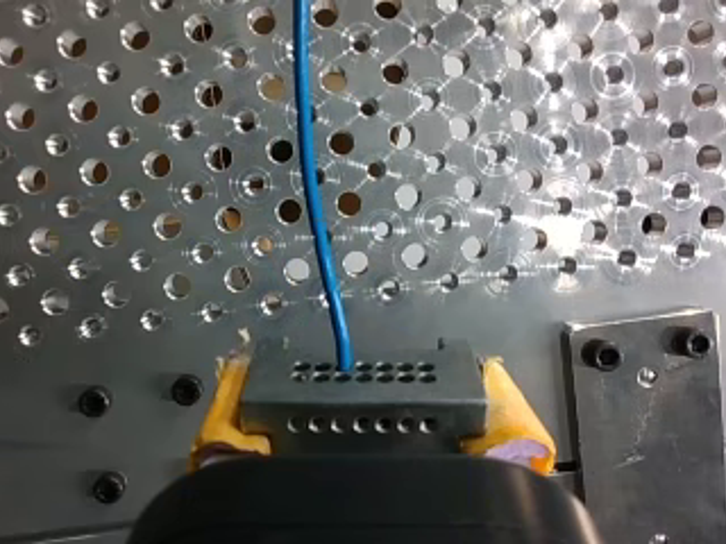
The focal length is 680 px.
the dark connector near [364, 384] z distance from camera: 4.5 in.
the point at [538, 173] range from camera: 9.0 in.
the point at [336, 388] / the dark connector near [364, 384] distance: 0.2 in.
the point at [73, 182] depth: 8.7 in.
